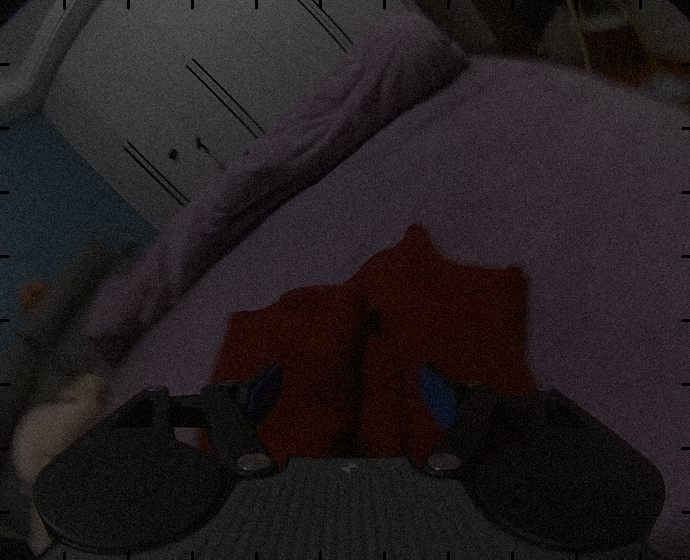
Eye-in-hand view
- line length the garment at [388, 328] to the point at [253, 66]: 201.3 cm.
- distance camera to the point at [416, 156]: 41.3 cm.
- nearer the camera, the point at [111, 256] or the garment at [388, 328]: The garment at [388, 328].
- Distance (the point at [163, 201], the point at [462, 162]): 241.5 cm.
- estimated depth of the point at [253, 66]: 152.9 cm.
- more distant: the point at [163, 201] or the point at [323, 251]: The point at [163, 201].
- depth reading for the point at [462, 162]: 32.1 cm.
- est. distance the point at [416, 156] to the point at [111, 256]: 195.1 cm.
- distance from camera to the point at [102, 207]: 182.2 cm.
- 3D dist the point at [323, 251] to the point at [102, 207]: 237.1 cm.
